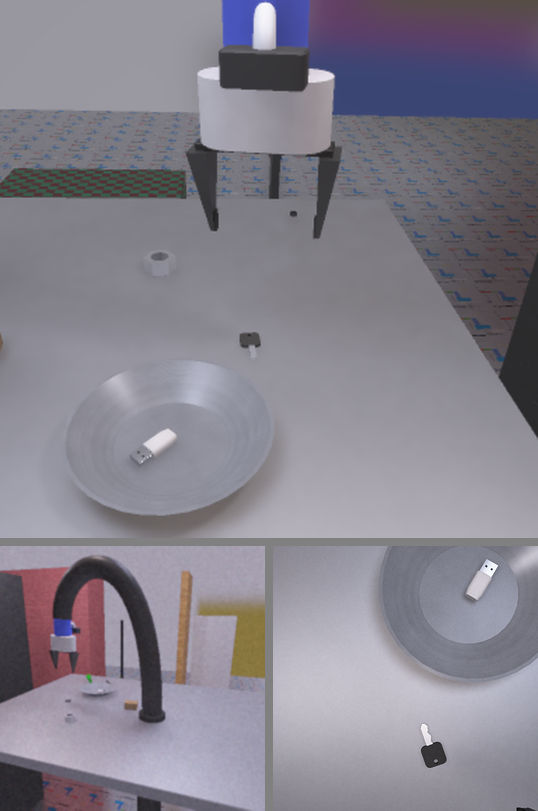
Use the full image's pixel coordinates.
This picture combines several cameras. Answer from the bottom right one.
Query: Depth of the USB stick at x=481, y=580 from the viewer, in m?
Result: Approximately 0.239 m.
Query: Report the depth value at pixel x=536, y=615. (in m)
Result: Approximately 0.237 m.
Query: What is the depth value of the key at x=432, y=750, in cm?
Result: The depth is 24.9 cm.
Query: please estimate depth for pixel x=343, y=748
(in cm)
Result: The depth is 25.5 cm.
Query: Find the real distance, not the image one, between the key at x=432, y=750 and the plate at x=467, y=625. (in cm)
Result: Estimated: 11.5 cm.
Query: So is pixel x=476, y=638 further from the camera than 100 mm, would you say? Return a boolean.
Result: True
